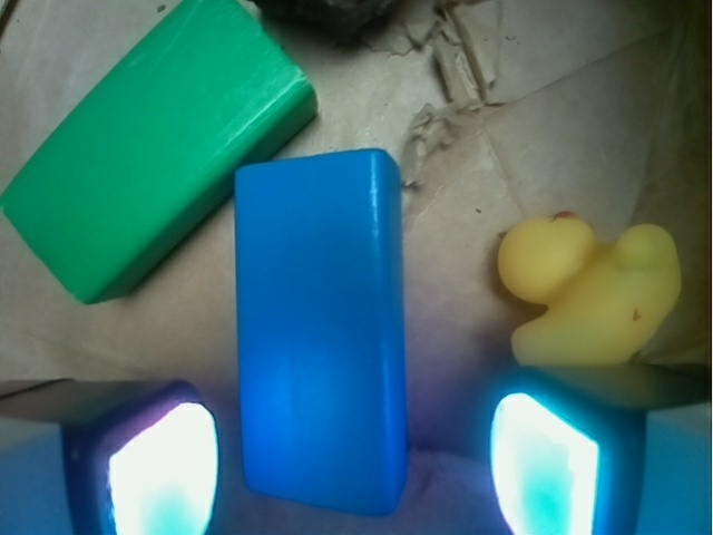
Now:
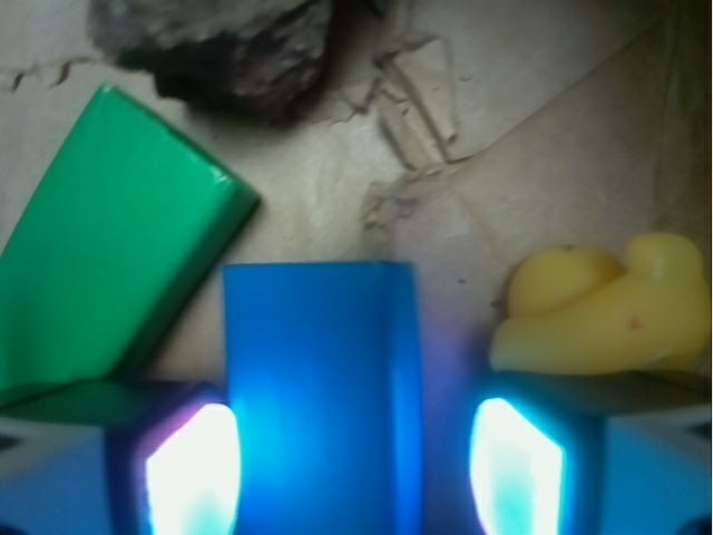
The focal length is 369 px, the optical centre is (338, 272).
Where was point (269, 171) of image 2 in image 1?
[327, 85]
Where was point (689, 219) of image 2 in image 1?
[671, 191]
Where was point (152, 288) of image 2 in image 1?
[212, 166]
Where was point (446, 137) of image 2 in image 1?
[487, 82]
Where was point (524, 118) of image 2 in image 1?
[551, 81]
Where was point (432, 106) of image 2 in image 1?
[479, 55]
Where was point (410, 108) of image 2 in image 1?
[460, 53]
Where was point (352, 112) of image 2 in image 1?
[410, 47]
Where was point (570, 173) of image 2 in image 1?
[582, 134]
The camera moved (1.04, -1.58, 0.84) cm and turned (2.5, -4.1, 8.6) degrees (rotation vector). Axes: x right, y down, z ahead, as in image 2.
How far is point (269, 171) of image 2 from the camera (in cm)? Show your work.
Same point in image 1: (327, 85)
Lens distortion: small
With the camera's turn undone = (327, 85) rotated by (-2.5, 4.1, -8.6) degrees = (327, 107)
Disparity in y = 107 − 171 = -64 px
Pixels from centre = 107 − 272 = -165 px
Depth = (focal length × move down − pixels from centre × move ahead) ÷ disparity = (369 × (-1.58) − (-165) × 0.84) ÷ (-64) = (-583.02 − (-138.6)) ÷ (-64) = -444.42 ÷ (-64) = 6.9 cm
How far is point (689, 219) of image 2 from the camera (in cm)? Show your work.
Same point in image 1: (671, 191)
Lens distortion: too large to triangulate
Depth by eye ≈ 6.1 cm
